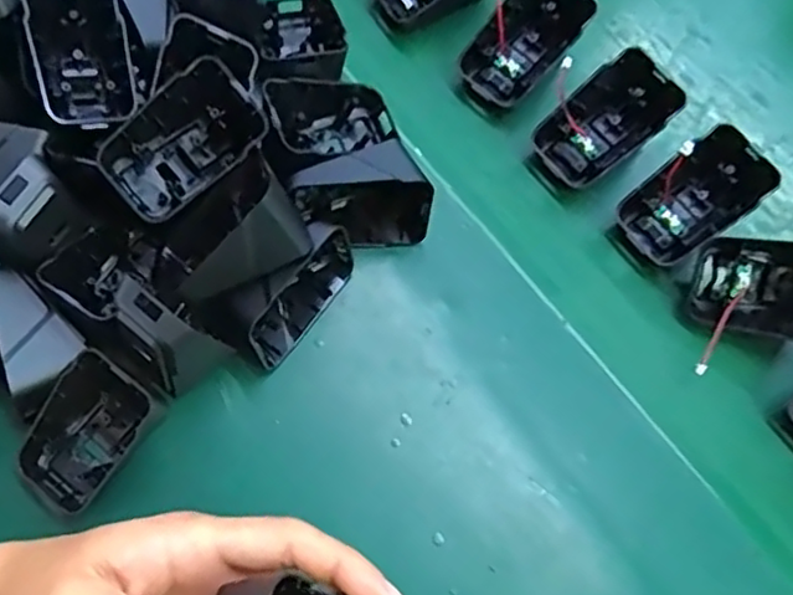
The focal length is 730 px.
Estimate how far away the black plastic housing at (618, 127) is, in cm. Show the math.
Endpoints: (546, 178), (663, 71)
True span ≈ 8.3 cm
Span in the image = √((663 - 546)² + (178 - 71)²) = 159 px
Depth = focal length × true span / span in the image = 730 × 8.3 / 159 = 38.1 cm
